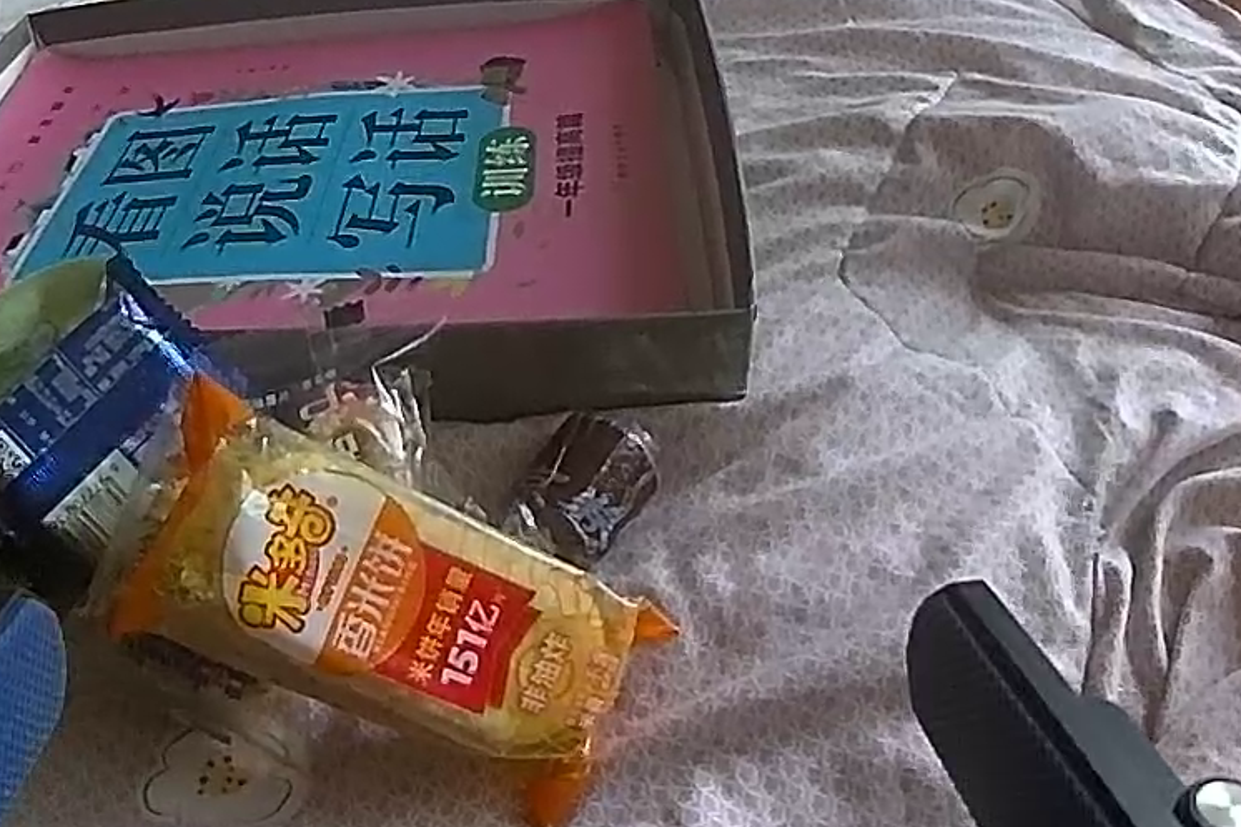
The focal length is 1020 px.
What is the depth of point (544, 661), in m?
0.181
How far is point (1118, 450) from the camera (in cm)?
23.0
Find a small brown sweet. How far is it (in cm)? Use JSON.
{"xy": [589, 483], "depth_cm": 22.6}
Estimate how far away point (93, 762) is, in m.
0.196
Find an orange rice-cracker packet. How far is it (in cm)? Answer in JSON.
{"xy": [390, 608], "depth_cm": 17.6}
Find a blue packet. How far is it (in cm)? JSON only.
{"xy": [90, 408], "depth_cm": 22.2}
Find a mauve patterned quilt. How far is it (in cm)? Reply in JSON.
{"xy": [1088, 300], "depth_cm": 29.3}
